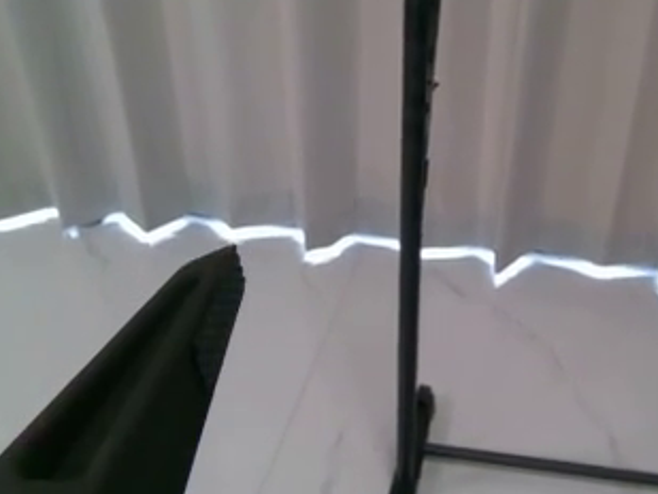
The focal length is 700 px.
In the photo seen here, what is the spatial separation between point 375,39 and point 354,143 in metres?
0.228

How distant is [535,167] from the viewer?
4.643 ft

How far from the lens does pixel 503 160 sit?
4.560 ft

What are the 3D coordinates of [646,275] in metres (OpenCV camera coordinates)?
(0.710, 0.063, 1.449)

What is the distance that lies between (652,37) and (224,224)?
1015 millimetres

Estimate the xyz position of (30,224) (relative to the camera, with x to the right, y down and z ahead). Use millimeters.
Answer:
(-658, -47, 1696)

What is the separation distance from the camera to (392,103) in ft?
4.651

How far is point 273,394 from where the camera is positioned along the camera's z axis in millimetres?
1183

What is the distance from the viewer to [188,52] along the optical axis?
1.515 meters

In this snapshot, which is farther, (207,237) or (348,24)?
(207,237)

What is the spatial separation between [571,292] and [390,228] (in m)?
0.432

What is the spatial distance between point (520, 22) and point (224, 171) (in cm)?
72.9

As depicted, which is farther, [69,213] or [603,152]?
[69,213]

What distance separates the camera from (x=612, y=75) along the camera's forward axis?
1.290 meters

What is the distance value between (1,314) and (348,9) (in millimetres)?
875

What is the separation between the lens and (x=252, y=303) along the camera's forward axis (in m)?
1.412

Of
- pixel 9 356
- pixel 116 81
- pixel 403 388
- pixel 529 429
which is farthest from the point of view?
pixel 116 81

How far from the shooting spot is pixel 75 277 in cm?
150.9

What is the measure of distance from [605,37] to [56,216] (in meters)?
1.270

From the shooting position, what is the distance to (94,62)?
1536 mm

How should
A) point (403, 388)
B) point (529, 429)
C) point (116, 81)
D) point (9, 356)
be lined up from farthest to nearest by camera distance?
1. point (116, 81)
2. point (9, 356)
3. point (529, 429)
4. point (403, 388)

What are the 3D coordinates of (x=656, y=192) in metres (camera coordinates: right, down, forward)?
(0.700, -0.119, 1.385)

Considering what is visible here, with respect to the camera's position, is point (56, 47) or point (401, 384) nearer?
point (401, 384)
